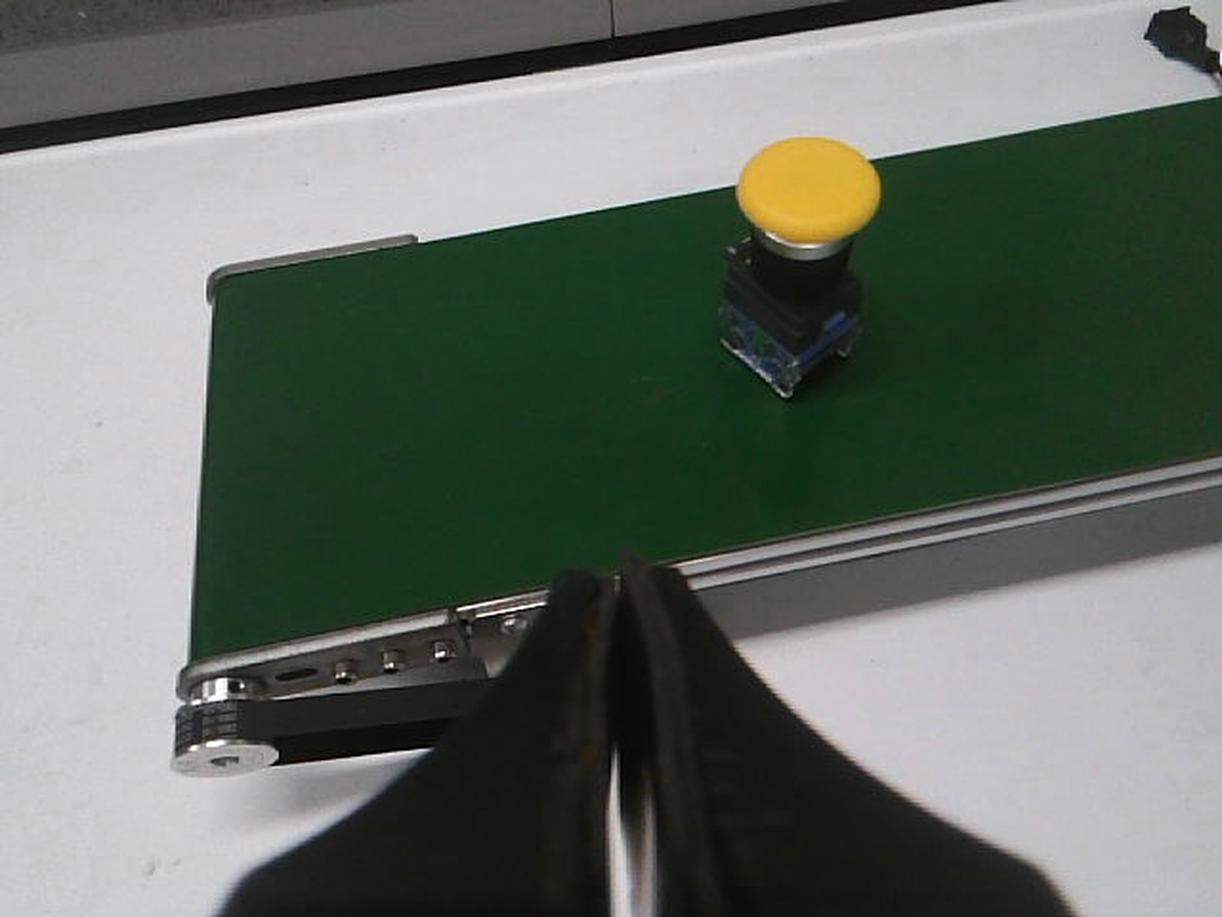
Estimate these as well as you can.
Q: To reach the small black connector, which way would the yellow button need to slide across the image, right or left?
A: Right.
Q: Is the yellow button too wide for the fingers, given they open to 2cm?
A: Yes.
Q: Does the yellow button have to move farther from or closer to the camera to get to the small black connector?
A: Farther.
